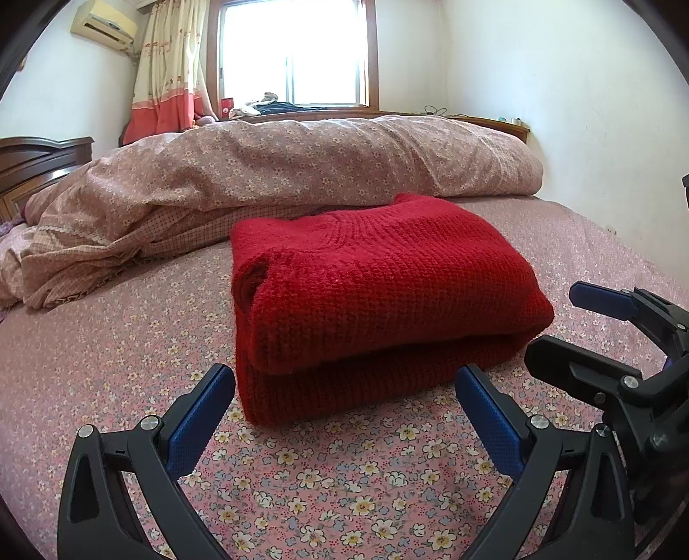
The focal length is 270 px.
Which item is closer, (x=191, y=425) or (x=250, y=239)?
(x=191, y=425)

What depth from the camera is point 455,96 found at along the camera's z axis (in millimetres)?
2040

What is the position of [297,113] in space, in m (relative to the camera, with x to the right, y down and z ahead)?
(-0.369, -1.313, 1.789)

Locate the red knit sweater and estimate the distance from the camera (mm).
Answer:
[370,296], 112 mm

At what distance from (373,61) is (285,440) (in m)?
2.914

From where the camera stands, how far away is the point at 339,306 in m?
0.107

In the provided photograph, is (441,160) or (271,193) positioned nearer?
(271,193)

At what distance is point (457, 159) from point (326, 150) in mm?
292

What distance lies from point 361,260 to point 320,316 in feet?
0.118

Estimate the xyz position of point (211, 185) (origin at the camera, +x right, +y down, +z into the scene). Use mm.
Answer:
(-177, -128, 310)

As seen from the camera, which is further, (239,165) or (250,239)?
(239,165)

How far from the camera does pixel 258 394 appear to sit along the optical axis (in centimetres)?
12.6

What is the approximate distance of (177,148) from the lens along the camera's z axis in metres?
0.306

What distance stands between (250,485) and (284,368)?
76 mm

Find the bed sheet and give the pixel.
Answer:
[337, 488]

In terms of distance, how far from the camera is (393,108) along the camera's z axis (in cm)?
223.7

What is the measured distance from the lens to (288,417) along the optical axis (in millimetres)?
132

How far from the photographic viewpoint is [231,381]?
10.4 cm

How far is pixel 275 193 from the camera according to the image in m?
0.351
